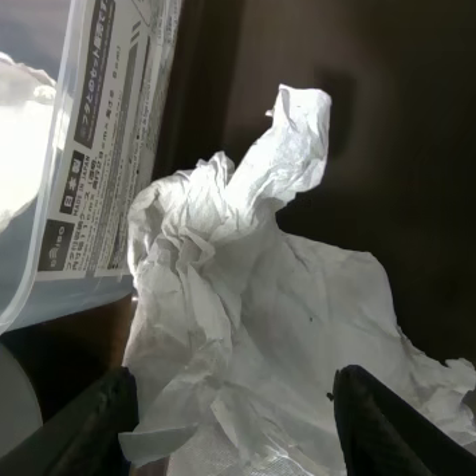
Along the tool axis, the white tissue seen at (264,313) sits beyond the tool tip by 0.023 meters.
